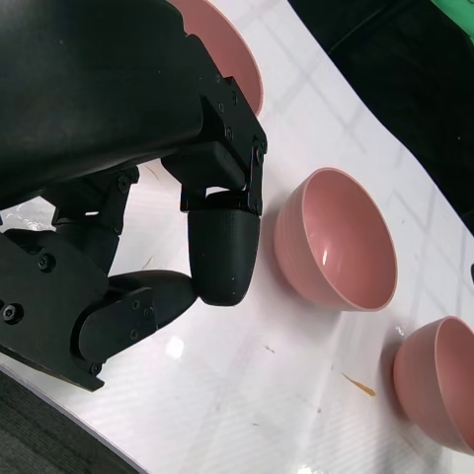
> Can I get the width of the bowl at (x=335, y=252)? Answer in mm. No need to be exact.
121
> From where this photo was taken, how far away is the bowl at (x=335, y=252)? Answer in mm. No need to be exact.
362
